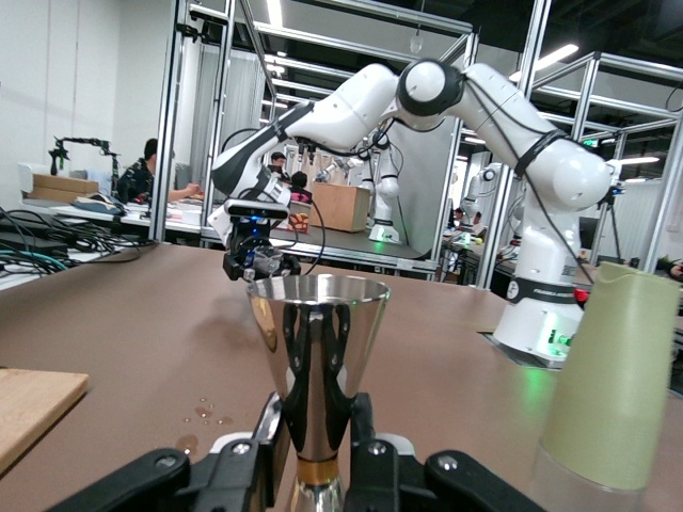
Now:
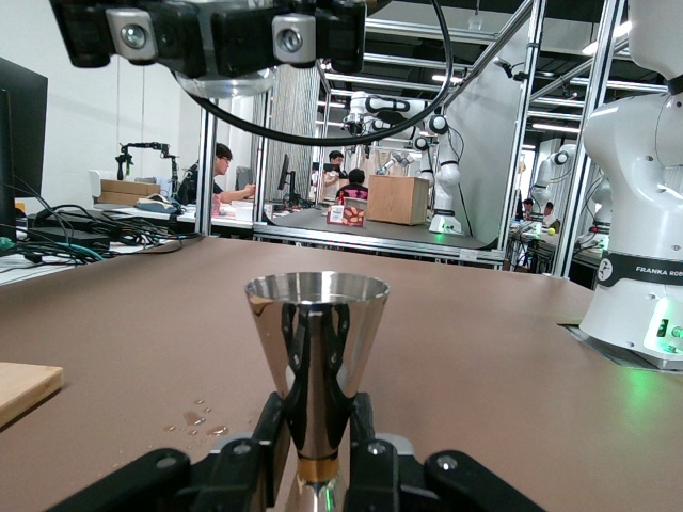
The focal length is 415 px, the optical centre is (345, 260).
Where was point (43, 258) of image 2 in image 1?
[6, 267]
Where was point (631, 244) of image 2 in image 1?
[531, 271]
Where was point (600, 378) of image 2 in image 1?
[505, 375]
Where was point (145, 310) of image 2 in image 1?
[129, 321]
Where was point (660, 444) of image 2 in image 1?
[538, 421]
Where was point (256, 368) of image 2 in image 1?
[241, 372]
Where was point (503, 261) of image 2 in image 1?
[435, 270]
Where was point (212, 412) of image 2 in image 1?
[216, 407]
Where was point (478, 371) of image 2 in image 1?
[415, 372]
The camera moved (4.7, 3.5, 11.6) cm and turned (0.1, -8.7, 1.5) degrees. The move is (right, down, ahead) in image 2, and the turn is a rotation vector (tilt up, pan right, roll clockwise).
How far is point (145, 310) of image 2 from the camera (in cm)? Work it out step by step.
Match in image 1: (129, 321)
Lens distortion: small
Without the rotation = (129, 321) rotated by (-0.1, 8.7, -1.5) degrees = (205, 322)
Shift in x = 205 - 145 = 60 px
Pixels from centre = 205 - 345 = -140 px
Depth = (focal length · move right - pixels from centre · move ahead) / shift = (415 · 4.7 - (-140) · 11.6) / 60 = (1950.5 - (-1624)) / 60 = 3574.5 / 60 = 59.6 cm
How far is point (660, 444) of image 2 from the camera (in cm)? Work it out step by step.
Match in image 1: (538, 421)
Lens distortion: small
Without the rotation = (538, 421) rotated by (-0.1, 8.7, -1.5) degrees = (626, 430)
Shift in x = 626 - 660 = -34 px
Pixels from centre = 626 - 345 = 281 px
Depth = (focal length · move right - pixels from centre · move ahead) / shift = (415 · 4.7 - 281 · 11.6) / (-34) = (1950.5 - 3259.6) / (-34) = -1309.1 / (-34) = 38.5 cm
